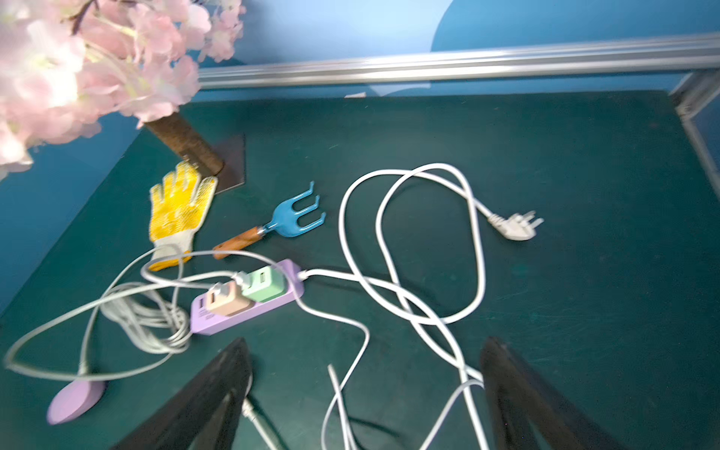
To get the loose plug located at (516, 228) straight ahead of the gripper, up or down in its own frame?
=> down
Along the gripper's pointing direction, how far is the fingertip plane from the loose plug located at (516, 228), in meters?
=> roughly 0.234 meters
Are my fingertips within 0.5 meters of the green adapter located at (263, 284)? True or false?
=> true
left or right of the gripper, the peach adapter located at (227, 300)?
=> left
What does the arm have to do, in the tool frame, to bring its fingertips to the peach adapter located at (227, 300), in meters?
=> 0.172 meters left, 0.152 meters down, 0.176 meters forward
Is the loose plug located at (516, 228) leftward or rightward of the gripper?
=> right
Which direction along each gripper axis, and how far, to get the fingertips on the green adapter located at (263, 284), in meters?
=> 0.127 meters left, 0.136 meters down, 0.186 meters forward
